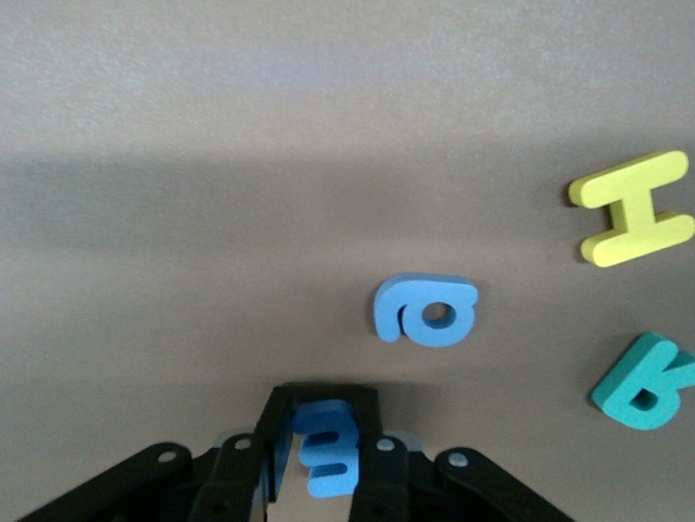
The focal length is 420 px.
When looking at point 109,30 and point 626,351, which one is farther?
point 626,351

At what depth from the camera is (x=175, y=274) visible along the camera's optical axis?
14.3 centimetres

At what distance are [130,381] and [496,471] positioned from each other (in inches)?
5.12

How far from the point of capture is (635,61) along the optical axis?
4.79 inches

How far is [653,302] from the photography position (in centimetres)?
14.4

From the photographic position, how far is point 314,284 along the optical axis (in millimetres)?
144

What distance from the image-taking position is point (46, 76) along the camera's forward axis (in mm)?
125

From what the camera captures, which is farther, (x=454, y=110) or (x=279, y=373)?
(x=279, y=373)

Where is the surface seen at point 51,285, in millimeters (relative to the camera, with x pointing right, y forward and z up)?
(-104, 145, -7)

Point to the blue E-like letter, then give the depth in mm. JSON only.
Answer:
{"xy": [327, 448], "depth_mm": 147}

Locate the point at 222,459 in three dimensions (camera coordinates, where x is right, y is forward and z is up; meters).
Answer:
(-0.034, 0.109, -0.051)

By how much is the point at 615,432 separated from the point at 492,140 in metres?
0.12

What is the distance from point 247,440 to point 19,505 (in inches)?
5.25

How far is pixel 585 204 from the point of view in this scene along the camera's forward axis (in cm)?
12.6

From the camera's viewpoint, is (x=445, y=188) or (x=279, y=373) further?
(x=279, y=373)

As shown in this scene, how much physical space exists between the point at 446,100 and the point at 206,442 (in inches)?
5.95

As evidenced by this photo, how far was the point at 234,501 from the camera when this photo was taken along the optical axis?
0.09 meters

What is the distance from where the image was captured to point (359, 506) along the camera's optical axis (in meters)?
0.09
